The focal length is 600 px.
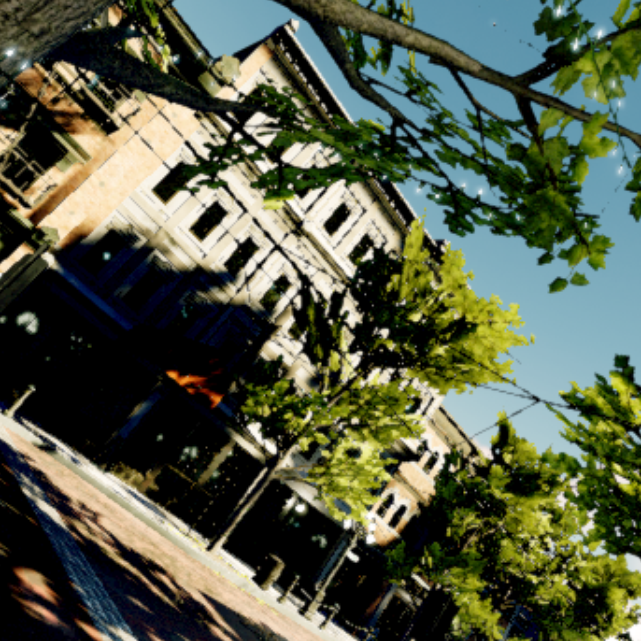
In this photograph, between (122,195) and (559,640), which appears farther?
(559,640)

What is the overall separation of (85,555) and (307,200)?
15580mm

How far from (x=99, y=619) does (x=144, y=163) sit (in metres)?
14.5

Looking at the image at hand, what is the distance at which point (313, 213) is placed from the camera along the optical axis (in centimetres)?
2176

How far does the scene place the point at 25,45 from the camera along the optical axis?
1.73 meters

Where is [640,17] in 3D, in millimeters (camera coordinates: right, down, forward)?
(1123, -1058, 1995)

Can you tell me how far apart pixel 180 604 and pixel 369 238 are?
1647 centimetres

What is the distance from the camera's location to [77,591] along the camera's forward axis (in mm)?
6761

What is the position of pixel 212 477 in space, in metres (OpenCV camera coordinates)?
(-3.58, 5.37, 20.84)

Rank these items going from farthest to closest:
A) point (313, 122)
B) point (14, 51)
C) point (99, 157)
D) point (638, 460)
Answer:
1. point (99, 157)
2. point (638, 460)
3. point (313, 122)
4. point (14, 51)

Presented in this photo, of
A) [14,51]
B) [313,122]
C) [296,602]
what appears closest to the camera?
[14,51]

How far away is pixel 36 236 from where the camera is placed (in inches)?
638

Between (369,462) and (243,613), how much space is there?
19.3 feet

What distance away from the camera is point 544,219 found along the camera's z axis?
2.38 m

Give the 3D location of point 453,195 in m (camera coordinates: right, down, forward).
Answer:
(0.76, -0.70, 3.29)

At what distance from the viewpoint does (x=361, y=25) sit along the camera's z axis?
205 centimetres

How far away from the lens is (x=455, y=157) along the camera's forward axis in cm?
282

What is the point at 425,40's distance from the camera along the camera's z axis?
2052mm

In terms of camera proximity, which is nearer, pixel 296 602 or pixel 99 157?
pixel 99 157

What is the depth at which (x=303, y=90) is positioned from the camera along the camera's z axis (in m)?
20.9

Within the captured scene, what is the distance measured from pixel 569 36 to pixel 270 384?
637 inches

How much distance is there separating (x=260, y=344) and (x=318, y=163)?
6958mm

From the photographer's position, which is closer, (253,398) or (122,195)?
(253,398)
